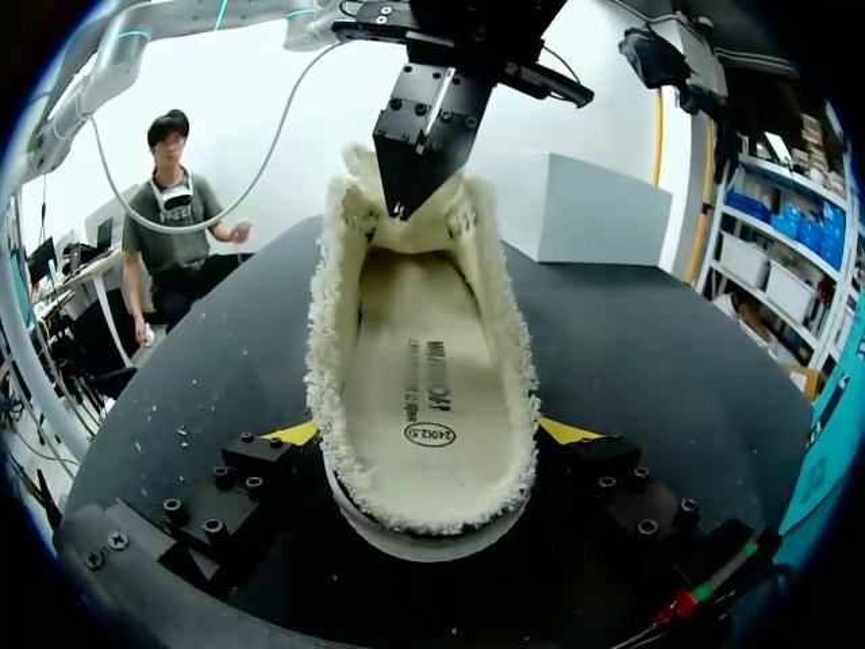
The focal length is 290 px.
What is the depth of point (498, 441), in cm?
9.4
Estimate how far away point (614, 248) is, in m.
0.359
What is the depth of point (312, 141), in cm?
107.7
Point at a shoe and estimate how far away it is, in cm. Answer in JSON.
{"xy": [422, 384], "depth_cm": 12.1}
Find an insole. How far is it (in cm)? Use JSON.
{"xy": [430, 436], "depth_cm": 9.7}
